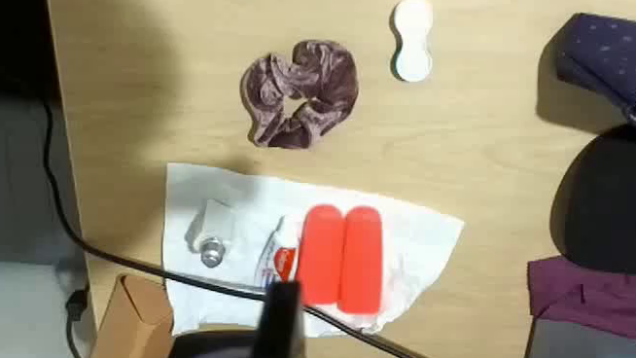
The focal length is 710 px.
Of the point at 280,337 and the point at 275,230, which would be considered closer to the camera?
the point at 280,337

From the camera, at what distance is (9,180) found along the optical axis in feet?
4.026

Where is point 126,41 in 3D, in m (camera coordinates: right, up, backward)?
(-0.151, 0.108, -0.592)

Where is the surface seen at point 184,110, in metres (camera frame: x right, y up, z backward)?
(-0.113, 0.057, -0.623)

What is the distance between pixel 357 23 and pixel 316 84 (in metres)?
0.059

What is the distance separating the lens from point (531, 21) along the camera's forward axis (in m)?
0.592

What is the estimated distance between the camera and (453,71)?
0.611 metres

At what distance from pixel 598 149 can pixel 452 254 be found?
0.171m

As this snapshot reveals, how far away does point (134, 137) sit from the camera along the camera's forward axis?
0.634m

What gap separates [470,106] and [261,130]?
184 millimetres

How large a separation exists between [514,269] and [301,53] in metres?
0.316

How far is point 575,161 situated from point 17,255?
1020mm

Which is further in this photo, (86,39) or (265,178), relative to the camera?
(265,178)

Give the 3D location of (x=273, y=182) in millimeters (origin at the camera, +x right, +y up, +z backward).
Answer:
(-40, -4, -659)

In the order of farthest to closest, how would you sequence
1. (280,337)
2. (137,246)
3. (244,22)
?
(137,246) > (244,22) > (280,337)

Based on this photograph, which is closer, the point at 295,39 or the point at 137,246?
the point at 295,39

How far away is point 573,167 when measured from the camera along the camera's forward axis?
659mm

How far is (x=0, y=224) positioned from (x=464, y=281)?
2.896ft

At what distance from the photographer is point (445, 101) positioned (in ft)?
2.051

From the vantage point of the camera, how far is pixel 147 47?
0.594 meters

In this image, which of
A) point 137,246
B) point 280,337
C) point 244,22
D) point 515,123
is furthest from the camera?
point 137,246

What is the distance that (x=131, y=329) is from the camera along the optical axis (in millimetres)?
676

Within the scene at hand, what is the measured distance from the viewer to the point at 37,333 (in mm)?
1332
